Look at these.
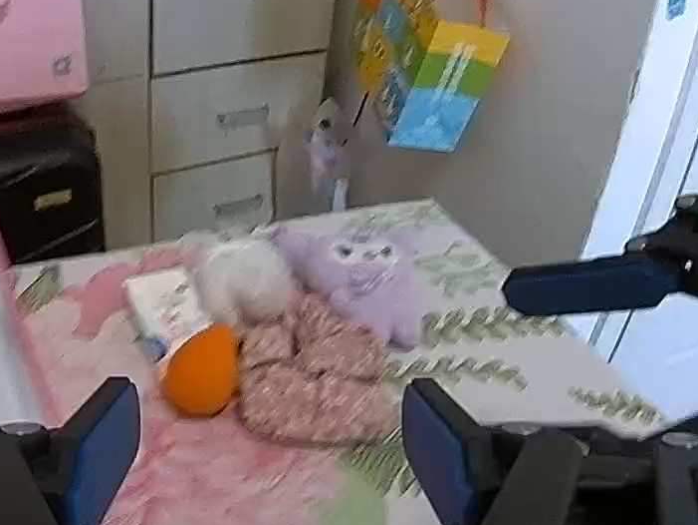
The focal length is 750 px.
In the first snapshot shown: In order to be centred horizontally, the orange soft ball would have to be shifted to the right.
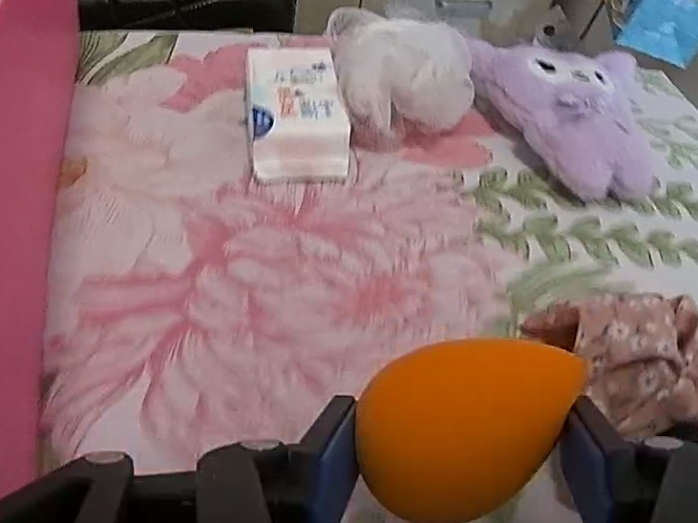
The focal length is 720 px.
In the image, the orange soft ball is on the right.
